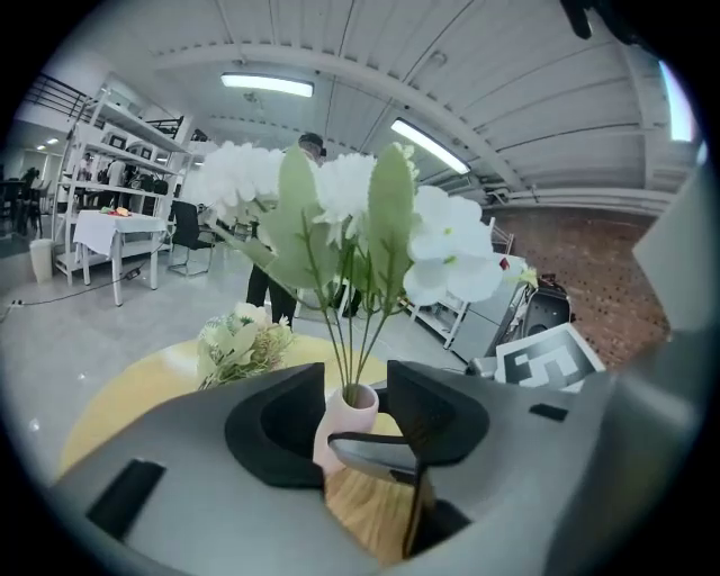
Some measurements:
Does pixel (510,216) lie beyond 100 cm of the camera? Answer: yes
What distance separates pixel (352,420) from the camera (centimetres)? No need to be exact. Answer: Its depth is about 12 cm.
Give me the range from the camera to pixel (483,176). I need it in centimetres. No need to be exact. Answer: Its depth is about 225 cm.
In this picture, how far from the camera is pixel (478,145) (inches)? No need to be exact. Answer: It's about 61 in away.
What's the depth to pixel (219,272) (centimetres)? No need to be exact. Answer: 230 cm or so.
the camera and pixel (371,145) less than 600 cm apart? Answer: yes
